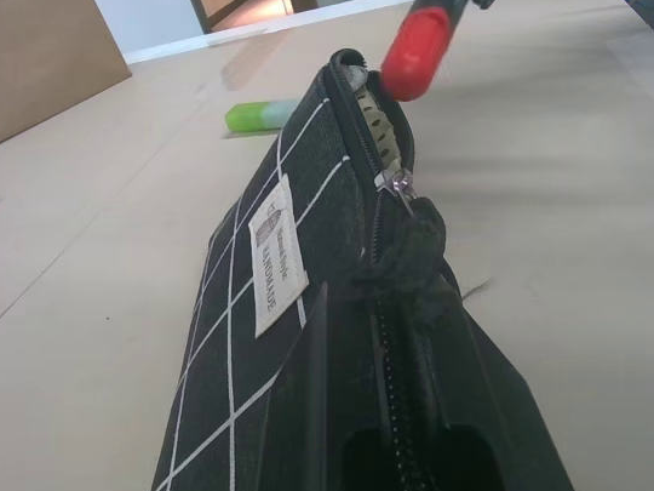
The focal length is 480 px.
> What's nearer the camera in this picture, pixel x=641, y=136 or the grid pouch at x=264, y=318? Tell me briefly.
The grid pouch at x=264, y=318, it seems.
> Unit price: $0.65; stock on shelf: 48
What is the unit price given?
$0.65
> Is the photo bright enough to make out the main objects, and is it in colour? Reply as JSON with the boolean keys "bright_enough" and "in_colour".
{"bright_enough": true, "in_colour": true}
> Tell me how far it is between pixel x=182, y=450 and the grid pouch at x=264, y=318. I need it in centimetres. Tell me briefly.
Straight line: 5.1 centimeters.
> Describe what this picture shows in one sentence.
A black zippered pouch with white grid lines and a fabric label lies on a pale surface, partly unzipped, with a green object behind it and a red-tipped object near its opening.
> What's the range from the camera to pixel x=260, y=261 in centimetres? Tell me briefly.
The camera is 16.0 centimeters from pixel x=260, y=261.
